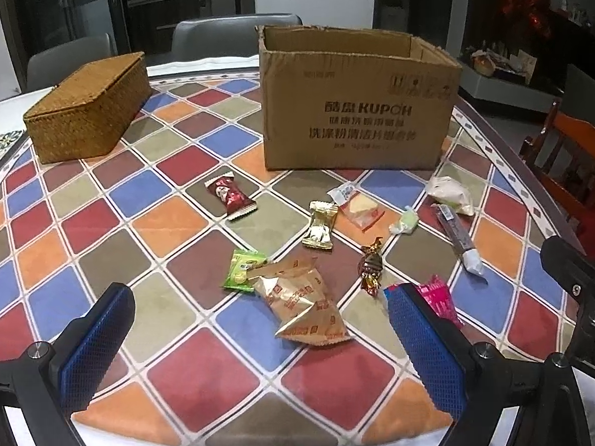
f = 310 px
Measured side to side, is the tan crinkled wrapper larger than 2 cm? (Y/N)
Y
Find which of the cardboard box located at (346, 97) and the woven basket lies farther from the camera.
the woven basket
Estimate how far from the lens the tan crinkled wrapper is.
22.0 cm
